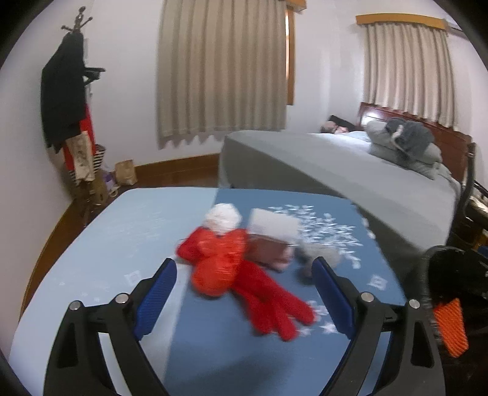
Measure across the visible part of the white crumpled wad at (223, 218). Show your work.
True size ≈ 5.3 cm
Edge pixels: (208, 210), (238, 226)
Size in pixels = √((238 − 208)² + (226 − 210)²) = 34 px
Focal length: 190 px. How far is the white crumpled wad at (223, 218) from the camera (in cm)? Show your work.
Distance = focal length × true size ÷ size in pixels = 190 × 5.3 ÷ 34 = 29.6 cm
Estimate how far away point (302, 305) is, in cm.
18.2
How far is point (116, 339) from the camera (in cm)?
4.1
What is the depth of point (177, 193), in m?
0.421
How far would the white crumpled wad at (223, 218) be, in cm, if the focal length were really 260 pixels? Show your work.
Distance = focal length × true size ÷ size in pixels = 260 × 5.3 ÷ 34 = 40.5 cm
